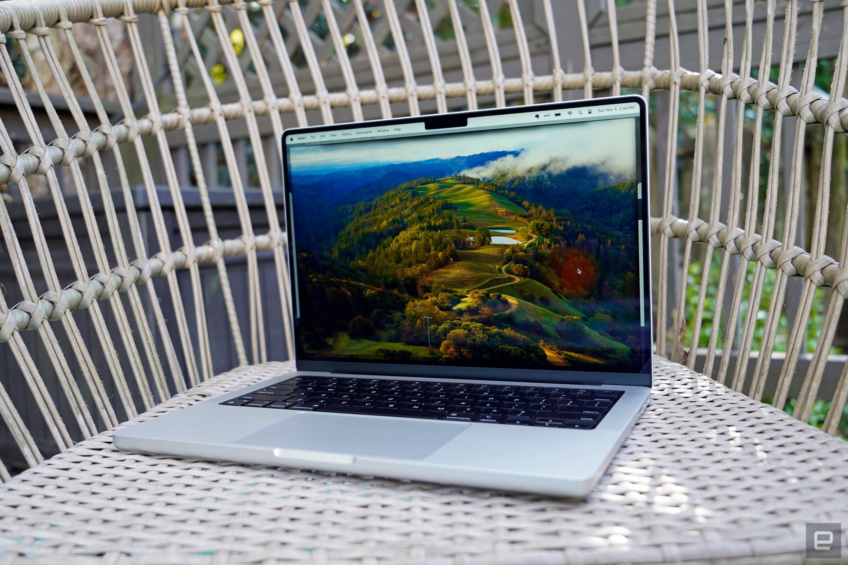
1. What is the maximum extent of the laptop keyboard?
10.4 inches.
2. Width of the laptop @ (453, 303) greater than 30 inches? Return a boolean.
False
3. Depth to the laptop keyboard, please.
22.6 inches.
